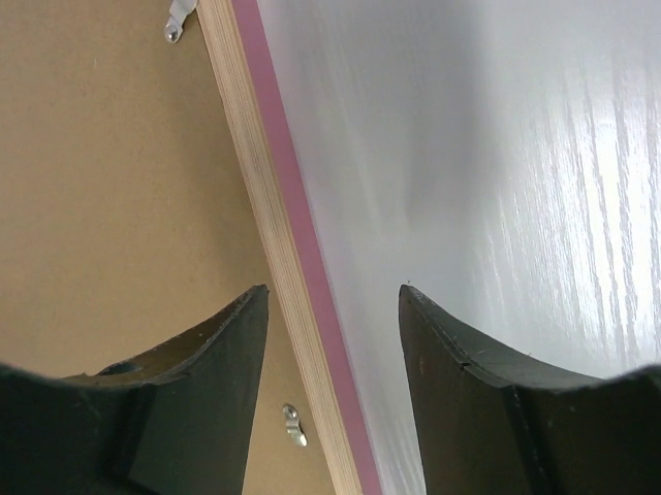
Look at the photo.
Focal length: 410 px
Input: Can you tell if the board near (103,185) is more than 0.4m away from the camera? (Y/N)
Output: N
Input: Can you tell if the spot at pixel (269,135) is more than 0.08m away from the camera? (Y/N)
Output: Y
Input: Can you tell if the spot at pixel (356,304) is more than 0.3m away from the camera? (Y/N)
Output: N
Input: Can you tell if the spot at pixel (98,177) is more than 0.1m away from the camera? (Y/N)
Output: Y
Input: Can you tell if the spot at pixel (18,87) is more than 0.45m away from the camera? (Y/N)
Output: N
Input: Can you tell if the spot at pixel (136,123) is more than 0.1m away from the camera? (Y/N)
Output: Y
